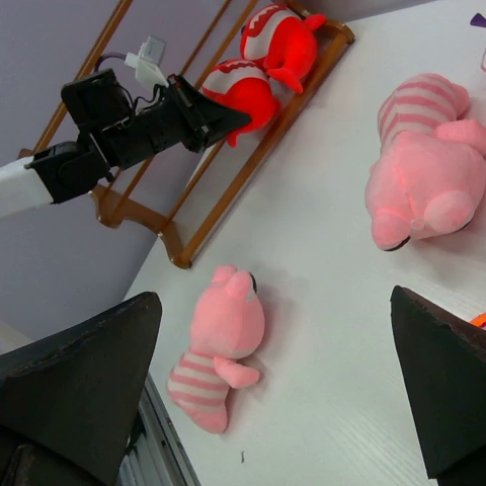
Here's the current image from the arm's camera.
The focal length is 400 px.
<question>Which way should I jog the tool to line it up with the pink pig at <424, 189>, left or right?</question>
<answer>Right</answer>
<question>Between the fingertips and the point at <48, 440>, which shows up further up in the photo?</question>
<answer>The fingertips</answer>
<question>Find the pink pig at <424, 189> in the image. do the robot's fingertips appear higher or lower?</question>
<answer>Lower</answer>
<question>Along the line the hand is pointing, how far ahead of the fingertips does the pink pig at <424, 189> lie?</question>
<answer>167 millimetres</answer>
